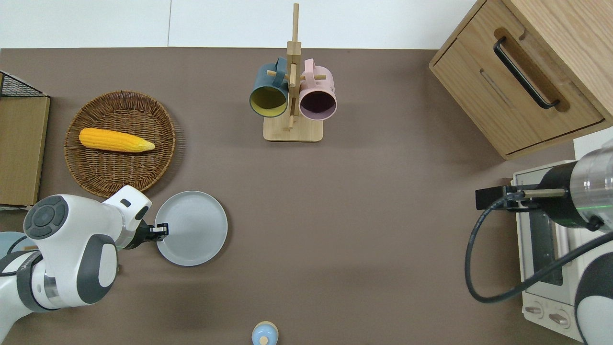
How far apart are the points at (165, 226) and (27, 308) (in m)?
0.280
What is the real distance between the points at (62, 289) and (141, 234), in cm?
20.5
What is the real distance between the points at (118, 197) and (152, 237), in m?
0.157
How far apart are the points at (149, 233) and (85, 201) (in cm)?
20.3
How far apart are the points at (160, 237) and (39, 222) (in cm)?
30.8
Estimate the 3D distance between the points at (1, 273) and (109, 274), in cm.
14.8
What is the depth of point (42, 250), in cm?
49.1
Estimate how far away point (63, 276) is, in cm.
49.8
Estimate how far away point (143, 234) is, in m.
0.703
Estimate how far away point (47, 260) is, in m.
0.494
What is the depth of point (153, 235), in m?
0.792
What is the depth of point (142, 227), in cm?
69.9
